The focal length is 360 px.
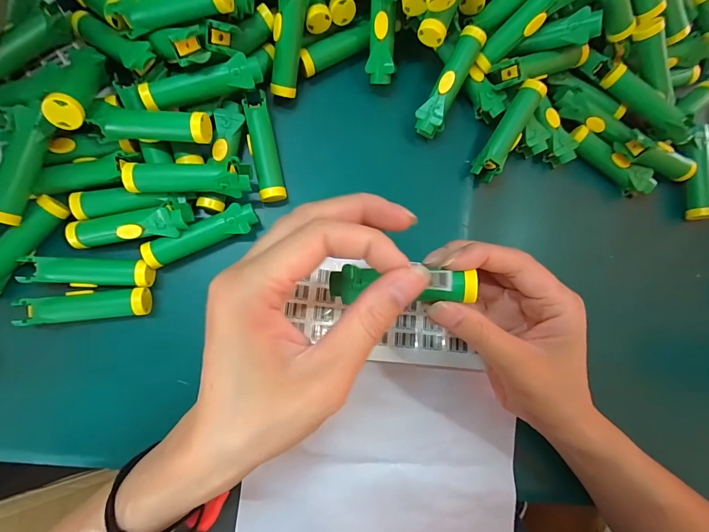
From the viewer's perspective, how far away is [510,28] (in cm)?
26.5

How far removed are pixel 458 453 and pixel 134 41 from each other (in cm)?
37.7

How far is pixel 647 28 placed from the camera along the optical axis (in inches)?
10.80

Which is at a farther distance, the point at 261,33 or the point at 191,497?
the point at 261,33

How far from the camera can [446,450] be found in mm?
279

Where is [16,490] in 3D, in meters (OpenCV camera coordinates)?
(-0.441, 0.292, 0.464)

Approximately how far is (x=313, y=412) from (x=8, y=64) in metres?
0.303

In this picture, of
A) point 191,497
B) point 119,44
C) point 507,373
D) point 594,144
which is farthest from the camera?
point 594,144

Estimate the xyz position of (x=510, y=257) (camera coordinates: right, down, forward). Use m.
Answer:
(0.086, -0.004, 0.195)

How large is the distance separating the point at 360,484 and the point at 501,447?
0.116 m

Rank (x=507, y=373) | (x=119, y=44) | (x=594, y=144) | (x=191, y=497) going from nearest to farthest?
(x=191, y=497) < (x=507, y=373) < (x=119, y=44) < (x=594, y=144)

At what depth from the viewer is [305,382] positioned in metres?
0.137

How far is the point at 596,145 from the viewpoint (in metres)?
0.295

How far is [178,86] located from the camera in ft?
0.784

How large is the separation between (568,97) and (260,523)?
405 mm

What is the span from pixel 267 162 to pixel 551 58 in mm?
235

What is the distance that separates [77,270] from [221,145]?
132 millimetres

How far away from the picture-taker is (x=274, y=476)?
266mm

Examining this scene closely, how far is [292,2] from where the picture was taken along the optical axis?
242 millimetres

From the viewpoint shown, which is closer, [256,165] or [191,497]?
[191,497]

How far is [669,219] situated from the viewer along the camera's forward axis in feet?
1.079

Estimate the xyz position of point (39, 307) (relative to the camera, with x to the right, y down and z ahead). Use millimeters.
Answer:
(-207, 27, 235)
